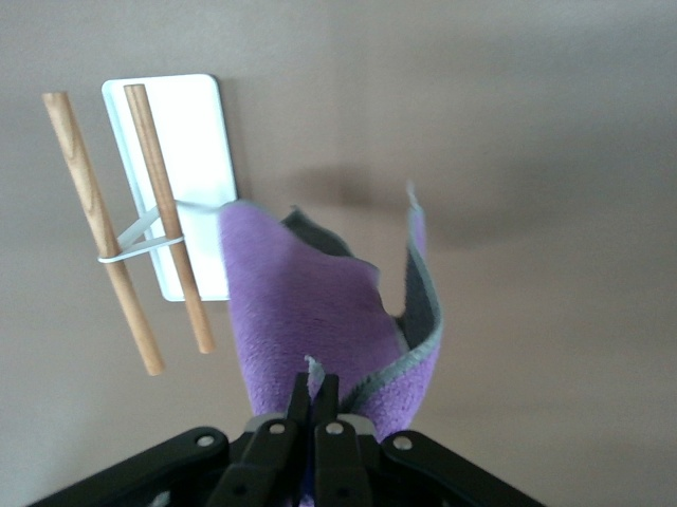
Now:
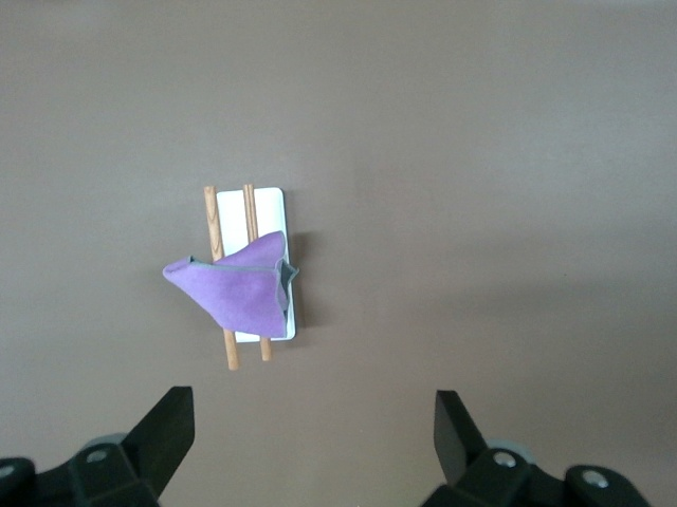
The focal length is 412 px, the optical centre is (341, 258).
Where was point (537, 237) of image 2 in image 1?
[627, 171]
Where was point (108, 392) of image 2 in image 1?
[17, 351]
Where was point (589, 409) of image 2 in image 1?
[628, 386]
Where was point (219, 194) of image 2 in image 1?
[109, 84]
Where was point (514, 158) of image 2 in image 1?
[628, 30]
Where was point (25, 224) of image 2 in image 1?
out of view
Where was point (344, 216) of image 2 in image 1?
[321, 126]
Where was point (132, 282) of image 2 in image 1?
[6, 218]
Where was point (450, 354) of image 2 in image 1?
[463, 322]
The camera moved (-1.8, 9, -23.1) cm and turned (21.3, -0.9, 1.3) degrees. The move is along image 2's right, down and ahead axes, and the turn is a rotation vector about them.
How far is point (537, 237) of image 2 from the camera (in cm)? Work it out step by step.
Match in image 1: (627, 171)
Lens distortion: small
Without the rotation = (627, 171) rotated by (-21.3, 0.9, -1.3) degrees = (633, 319)
Parallax in x = 633 - 537 = 96 px
Pixels from centre = 633 - 341 = 292 px
Depth = (focal length × move right - pixels from centre × move ahead) / parallax = (412 × (-1.8) - 292 × (-23.1)) / 96 = (-741.6 - (-6745.2)) / 96 = 6003.6 / 96 = 62.5 cm
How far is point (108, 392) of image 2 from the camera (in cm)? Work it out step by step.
Match in image 1: (17, 351)
Lens distortion: small
Without the rotation = (17, 351) rotated by (-21.3, 0.9, -1.3) degrees = (-25, 543)
Parallax in y = 543 - 392 = 151 px
Pixels from centre = 543 - 258 = 285 px
Depth = (focal length × move down - pixels from centre × move ahead) / parallax = (412 × 9 - 285 × (-23.1)) / 151 = (3708 - (-6583.5)) / 151 = 10291.5 / 151 = 68.2 cm
